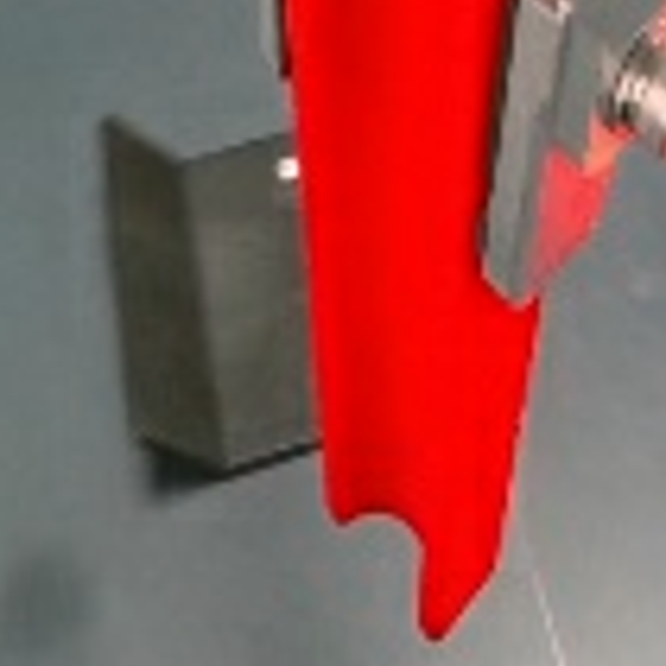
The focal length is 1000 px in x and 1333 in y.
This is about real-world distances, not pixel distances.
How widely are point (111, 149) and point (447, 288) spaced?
0.270 m

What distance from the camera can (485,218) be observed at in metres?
0.145

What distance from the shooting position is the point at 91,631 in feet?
1.162

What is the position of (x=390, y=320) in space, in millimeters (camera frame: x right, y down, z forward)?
(12, -2, 207)

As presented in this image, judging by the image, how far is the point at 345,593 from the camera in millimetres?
354

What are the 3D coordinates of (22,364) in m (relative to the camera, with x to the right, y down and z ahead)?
(-0.126, 0.010, 0.406)

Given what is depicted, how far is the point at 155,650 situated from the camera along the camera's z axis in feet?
1.146

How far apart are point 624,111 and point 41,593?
295 millimetres

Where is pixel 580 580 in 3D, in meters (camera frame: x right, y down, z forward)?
(0.088, 0.066, 0.350)

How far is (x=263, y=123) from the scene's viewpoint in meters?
0.456

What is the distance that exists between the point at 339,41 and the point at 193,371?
0.232m

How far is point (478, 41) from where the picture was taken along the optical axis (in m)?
0.126

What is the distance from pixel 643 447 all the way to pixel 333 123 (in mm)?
239

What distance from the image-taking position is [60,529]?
373mm

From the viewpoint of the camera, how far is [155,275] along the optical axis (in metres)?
0.389

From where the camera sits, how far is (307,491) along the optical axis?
1.221 feet
